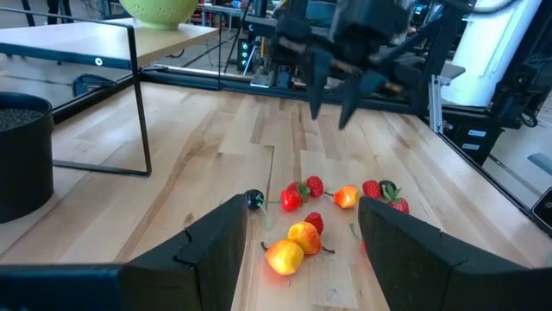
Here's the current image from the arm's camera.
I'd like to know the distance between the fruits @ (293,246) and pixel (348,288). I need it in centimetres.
6.5 cm
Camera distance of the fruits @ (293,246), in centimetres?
26.0 cm
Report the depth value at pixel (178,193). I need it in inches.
13.7 in
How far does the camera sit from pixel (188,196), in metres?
0.345 m
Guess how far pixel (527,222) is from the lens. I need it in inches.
15.4 in
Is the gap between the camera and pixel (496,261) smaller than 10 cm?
yes
